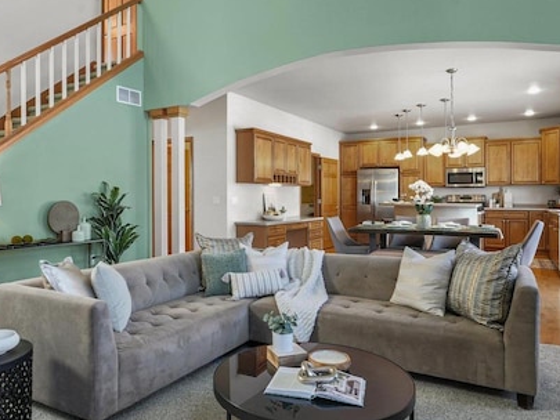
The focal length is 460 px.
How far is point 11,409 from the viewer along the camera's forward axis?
213cm

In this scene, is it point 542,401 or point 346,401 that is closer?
point 346,401

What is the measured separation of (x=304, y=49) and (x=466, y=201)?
6391 mm

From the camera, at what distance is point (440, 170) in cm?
1017

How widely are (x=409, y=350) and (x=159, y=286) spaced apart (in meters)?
1.87

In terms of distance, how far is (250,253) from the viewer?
157 inches

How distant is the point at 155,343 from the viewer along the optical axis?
105 inches

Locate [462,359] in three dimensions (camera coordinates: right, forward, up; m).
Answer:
(1.10, 2.93, -0.91)

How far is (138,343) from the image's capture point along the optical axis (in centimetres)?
259

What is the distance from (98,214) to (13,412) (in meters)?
3.43

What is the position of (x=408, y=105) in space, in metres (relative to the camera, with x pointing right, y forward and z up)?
(2.21, 8.11, 1.82)

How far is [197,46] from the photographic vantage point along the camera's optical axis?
5.50m

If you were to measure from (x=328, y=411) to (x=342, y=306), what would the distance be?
5.39 ft

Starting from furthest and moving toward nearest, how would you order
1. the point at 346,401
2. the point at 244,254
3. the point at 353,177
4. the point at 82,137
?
the point at 353,177 → the point at 82,137 → the point at 244,254 → the point at 346,401

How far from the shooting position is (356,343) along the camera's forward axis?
3.23m

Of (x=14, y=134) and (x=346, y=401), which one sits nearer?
(x=346, y=401)

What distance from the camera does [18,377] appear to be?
2.16 m

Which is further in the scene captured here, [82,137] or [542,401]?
[82,137]

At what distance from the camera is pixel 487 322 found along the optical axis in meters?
3.00

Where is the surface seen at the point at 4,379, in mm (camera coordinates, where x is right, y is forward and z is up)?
(-1295, 2094, -795)

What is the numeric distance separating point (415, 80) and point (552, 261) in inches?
162

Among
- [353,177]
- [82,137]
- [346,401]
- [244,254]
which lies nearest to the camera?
[346,401]

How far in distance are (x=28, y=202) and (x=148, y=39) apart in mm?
2661
